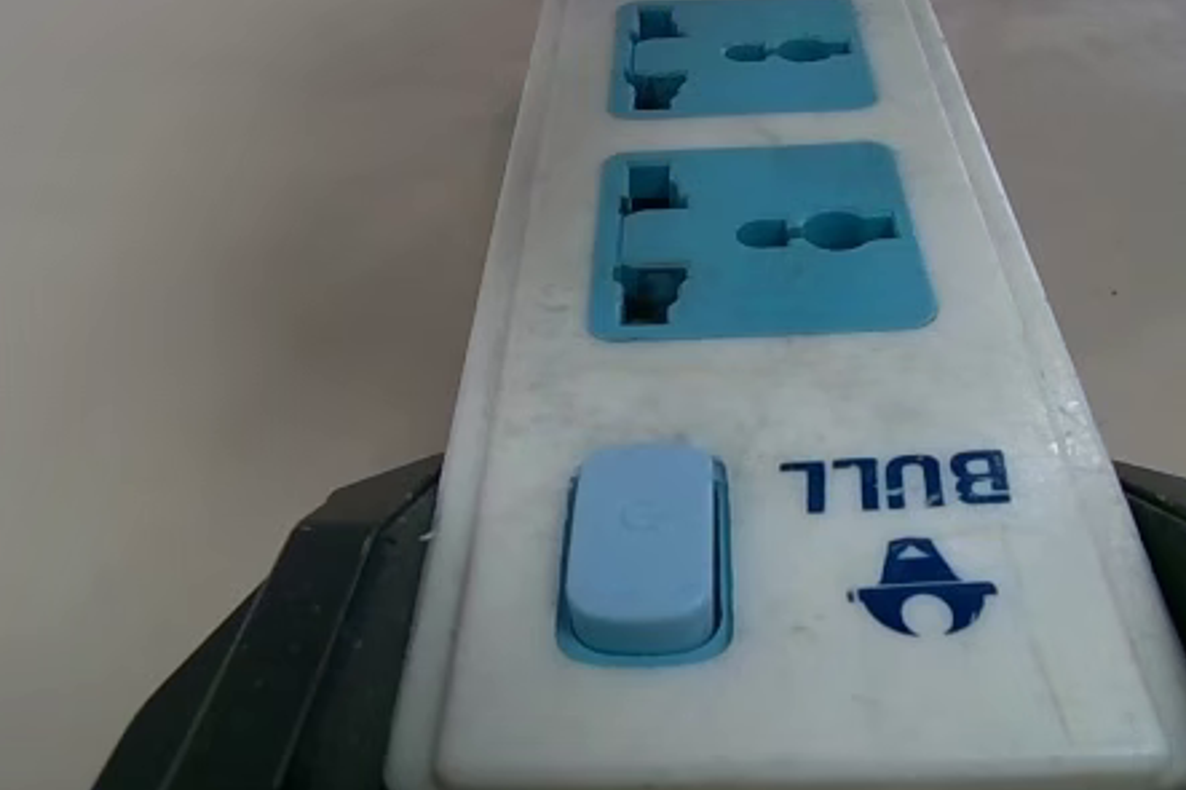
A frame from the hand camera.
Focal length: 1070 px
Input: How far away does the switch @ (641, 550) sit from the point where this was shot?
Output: 0.076 meters
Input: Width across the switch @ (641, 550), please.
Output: 0.012 meters
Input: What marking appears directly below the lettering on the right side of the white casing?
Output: A dark blue emblem resembling a hat-wearing bull's head, shown upside down.
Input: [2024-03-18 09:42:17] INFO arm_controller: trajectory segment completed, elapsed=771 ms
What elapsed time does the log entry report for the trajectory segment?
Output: 771 ms
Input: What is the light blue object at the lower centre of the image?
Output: It is a rocker switch.
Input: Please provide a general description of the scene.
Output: A white power strip with blue socket panels and a light blue switch extends away from the camera, with its brand lettering appearing upside down. Dark gripper parts are visible on both sides at the lower part of the image. The background is a plain, blurred greyish-beige surface.
